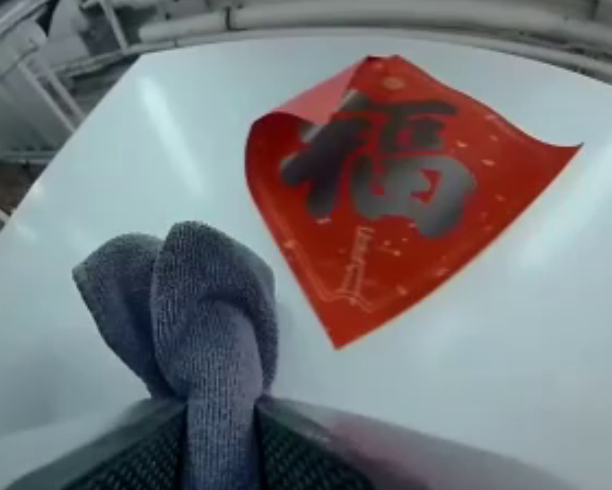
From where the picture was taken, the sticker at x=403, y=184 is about 16.1 centimetres away.
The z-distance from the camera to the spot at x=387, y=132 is 18.0 centimetres.
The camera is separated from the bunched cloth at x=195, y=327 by 9.7 centimetres.
